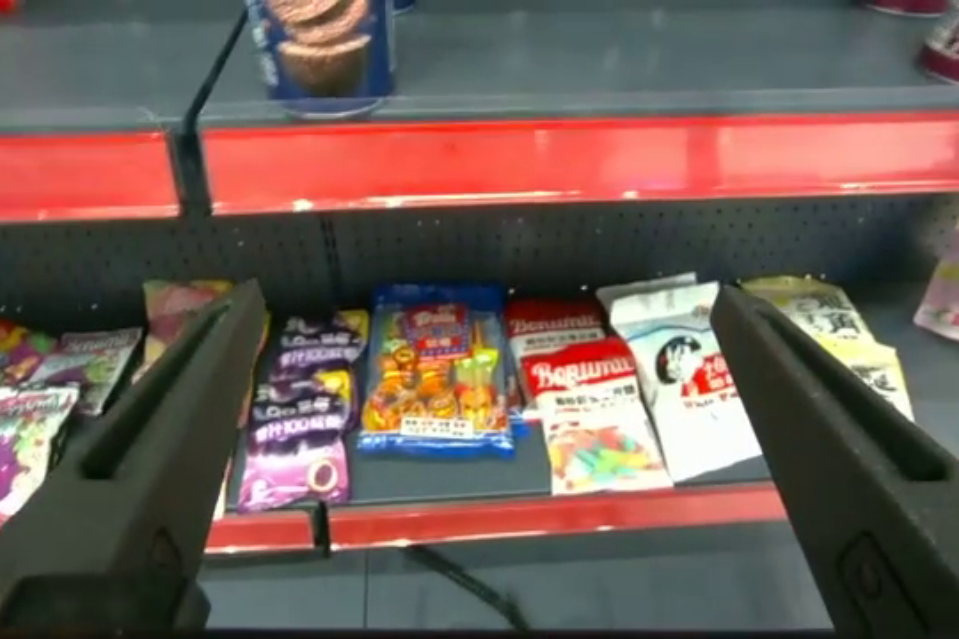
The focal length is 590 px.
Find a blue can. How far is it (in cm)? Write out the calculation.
Pixel: (325, 38)
Opposite edges: (260, 59), (393, 59)
Span in the image = 393 - 260 = 133 px
True span ~ 6.2 cm
Distance from the camera = focal length * true span / span in the image = 590 * 6.2 / 133 = 27.5 cm
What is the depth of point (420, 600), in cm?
89.8
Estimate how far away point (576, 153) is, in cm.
29.0
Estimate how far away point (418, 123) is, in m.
0.282
